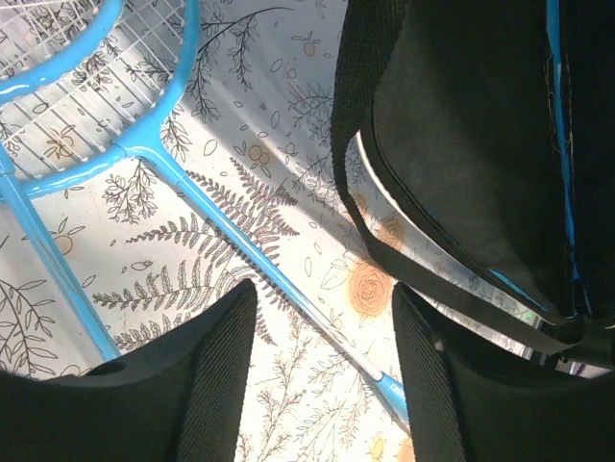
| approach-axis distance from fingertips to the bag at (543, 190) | 7 inches. |
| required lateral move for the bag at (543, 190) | Right. |
